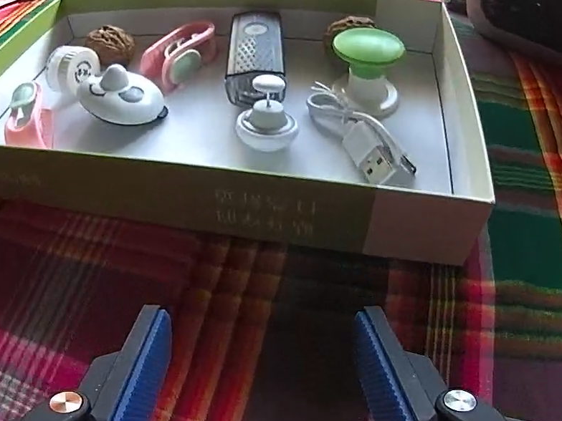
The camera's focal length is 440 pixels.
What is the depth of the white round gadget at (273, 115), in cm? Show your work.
Physical size ≈ 2.1 cm
Edge pixels: (252, 107), (298, 126)
Size in pixels = √((298 - 252)² + (126 - 107)²) = 50 px
Distance = focal length · physical size / size in pixels = 440 · 2.1 / 50 = 18.5 cm
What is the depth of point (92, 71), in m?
0.222
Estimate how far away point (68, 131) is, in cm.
20.6
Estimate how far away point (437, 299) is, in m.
0.138
